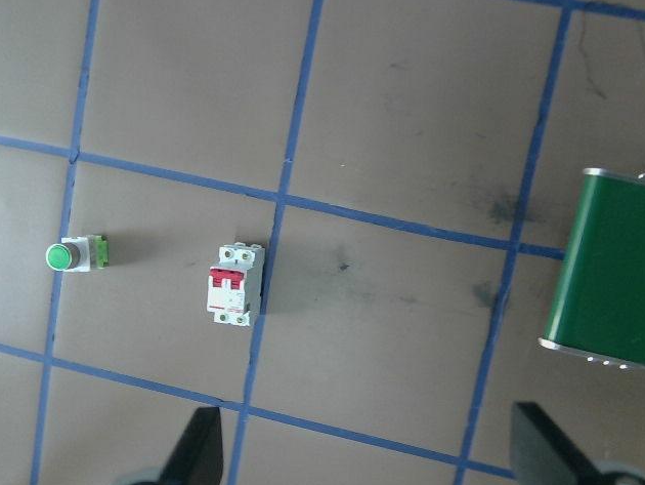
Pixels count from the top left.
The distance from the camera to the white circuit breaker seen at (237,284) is 452 mm.
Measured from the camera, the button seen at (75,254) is 480 mm away.
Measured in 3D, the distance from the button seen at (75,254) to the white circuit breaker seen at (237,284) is 173 mm.
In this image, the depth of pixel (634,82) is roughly 451 mm.
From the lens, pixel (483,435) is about 500 mm away.
